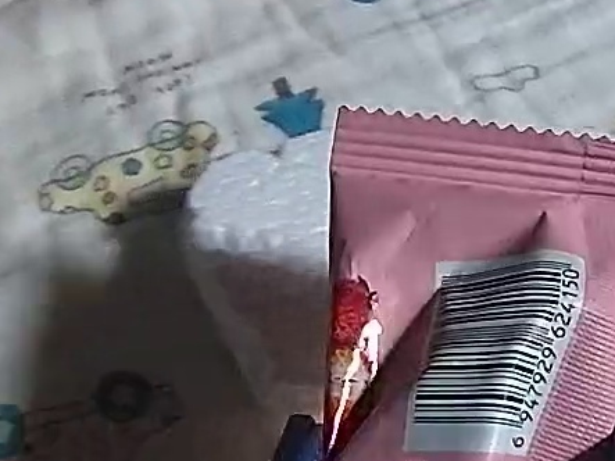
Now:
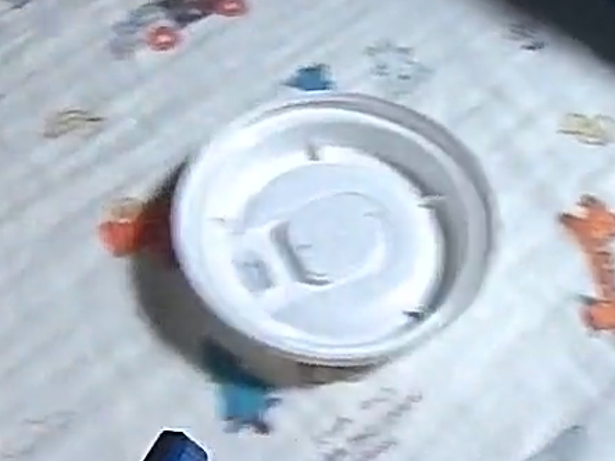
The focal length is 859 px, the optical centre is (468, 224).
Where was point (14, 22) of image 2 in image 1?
out of view
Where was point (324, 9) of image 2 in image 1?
out of view
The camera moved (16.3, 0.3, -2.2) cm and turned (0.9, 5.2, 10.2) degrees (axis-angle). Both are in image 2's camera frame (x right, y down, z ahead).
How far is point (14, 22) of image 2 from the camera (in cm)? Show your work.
Same point in image 1: out of view, so can't triangulate
Depth: about 29.7 cm
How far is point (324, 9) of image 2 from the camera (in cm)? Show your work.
Same point in image 1: out of view, so can't triangulate
Depth: about 32.0 cm
